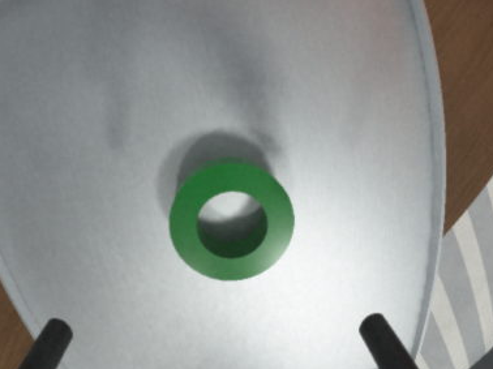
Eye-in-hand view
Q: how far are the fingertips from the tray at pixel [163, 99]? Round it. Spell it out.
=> Ten centimetres.
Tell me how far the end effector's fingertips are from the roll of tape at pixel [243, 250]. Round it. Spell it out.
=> Six centimetres.
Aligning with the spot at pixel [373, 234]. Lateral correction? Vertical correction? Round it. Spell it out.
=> Nine centimetres to the right, zero centimetres up.
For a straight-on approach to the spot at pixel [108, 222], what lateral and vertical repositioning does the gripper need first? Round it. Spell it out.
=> Six centimetres to the left, one centimetre up.
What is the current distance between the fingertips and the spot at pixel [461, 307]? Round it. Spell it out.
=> Twenty-three centimetres.
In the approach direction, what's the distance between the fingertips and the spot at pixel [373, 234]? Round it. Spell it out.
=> Seven centimetres.
